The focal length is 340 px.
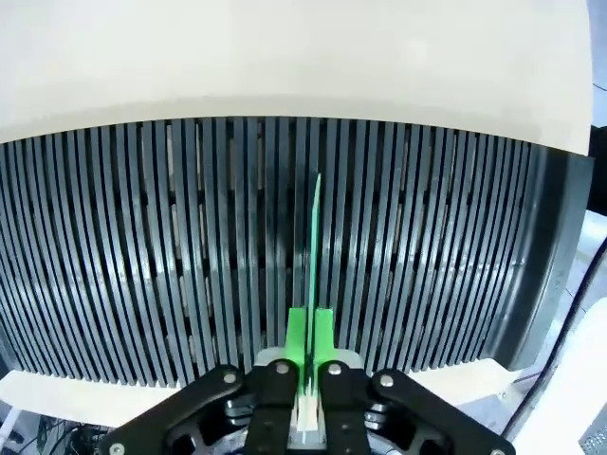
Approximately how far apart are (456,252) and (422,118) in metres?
0.088

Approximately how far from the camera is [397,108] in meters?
0.191

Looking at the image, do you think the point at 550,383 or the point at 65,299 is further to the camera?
the point at 550,383

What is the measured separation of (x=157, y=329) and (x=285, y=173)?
126 millimetres

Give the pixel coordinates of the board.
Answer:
[313, 246]

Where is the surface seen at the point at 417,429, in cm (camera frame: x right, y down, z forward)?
(3.3, 5.5, 8.2)

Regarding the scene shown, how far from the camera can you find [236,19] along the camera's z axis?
0.527 ft

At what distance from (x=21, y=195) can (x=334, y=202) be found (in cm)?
19.4

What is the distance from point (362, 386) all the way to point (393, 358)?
0.473 feet

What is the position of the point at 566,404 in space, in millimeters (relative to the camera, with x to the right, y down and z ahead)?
(450, 287, 400)

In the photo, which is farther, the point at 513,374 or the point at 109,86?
the point at 513,374

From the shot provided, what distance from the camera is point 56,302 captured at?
185mm

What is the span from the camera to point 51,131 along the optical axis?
164 millimetres

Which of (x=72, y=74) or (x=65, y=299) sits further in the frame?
(x=65, y=299)

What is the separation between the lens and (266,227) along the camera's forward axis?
0.184 meters

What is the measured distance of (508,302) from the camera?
0.228 m

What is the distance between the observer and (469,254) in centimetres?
20.9

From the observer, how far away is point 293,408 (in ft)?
0.287
